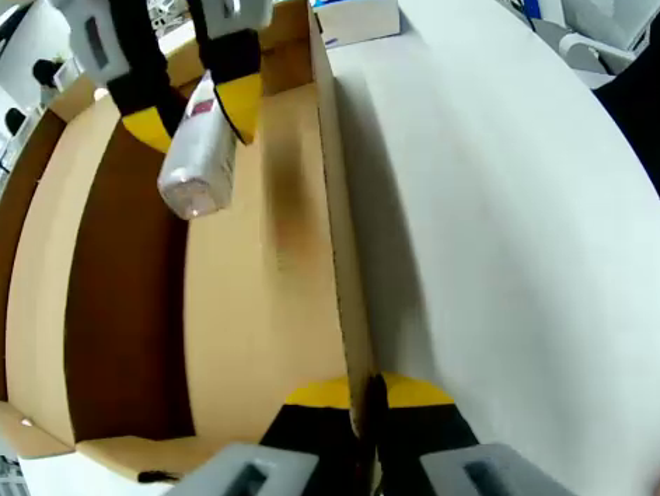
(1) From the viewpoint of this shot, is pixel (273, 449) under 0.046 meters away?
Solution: No.
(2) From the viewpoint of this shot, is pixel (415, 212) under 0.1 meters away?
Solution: No.
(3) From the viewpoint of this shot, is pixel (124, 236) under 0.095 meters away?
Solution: No.
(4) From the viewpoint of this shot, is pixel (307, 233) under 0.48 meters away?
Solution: Yes.
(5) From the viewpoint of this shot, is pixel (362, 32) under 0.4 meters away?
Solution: Yes.
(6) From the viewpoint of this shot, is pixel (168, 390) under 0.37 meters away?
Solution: Yes.
